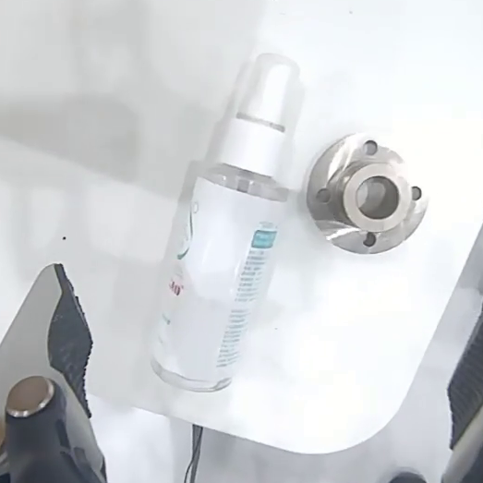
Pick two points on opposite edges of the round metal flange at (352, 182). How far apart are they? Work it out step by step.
Actual size ≈ 5.6 cm
Opposite edges: (329, 147), (395, 246)
Size in pixels = sqrt((395 - 329)^2 + (246 - 147)^2) = 119 px
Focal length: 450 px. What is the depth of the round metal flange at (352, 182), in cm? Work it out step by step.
Depth = focal length * actual size / size in pixels = 450 * 5.6 / 119 = 21.2 cm
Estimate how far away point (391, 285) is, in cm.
22.2
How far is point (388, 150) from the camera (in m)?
0.206
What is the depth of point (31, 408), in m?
0.073
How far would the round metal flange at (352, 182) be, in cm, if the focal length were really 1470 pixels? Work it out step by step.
Depth = focal length * actual size / size in pixels = 1470 * 5.6 / 119 = 69.2 cm
